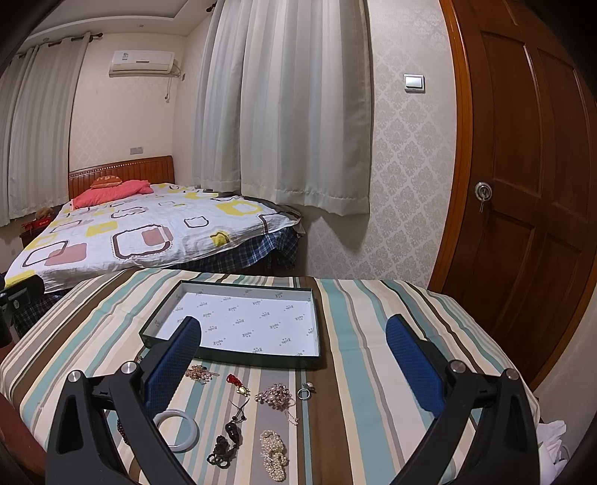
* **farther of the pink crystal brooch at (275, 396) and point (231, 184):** point (231, 184)
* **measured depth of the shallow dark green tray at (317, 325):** 41.1 centimetres
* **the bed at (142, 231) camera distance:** 81.3 centimetres
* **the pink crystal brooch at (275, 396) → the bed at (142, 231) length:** 86.0 centimetres
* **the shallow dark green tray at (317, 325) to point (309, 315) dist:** 6.9 centimetres
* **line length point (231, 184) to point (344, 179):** 86.4 centimetres
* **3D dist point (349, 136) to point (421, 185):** 34.1 centimetres
